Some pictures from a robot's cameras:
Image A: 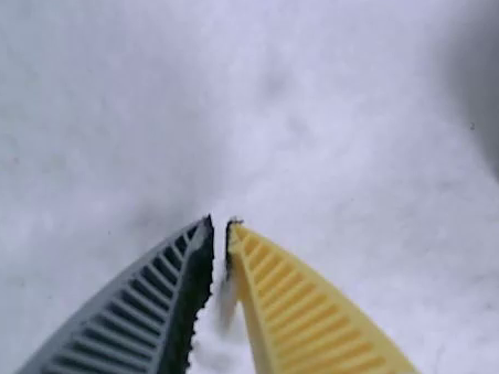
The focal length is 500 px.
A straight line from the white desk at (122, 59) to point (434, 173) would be 3.6 inches long.
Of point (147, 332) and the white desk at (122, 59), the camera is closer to point (147, 332).
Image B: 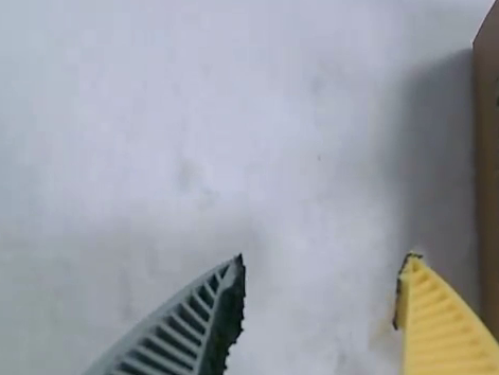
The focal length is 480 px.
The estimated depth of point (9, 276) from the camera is 7.7 inches.
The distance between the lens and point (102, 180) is 8.3 inches.
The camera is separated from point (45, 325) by 7.4 inches.
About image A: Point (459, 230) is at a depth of 5.7 inches.
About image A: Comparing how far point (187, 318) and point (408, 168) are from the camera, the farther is point (408, 168).
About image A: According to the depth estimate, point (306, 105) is 5.4 inches from the camera.
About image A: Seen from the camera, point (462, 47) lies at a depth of 5.4 inches.
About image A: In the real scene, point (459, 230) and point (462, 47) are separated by 2.0 inches, point to point.
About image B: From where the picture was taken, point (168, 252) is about 7.7 inches away.
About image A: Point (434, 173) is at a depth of 5.6 inches.
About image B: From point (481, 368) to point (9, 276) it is 6.9 inches.
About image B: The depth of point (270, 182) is 8.1 inches.
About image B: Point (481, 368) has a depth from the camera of 3.5 inches.
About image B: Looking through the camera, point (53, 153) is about 8.6 inches away.
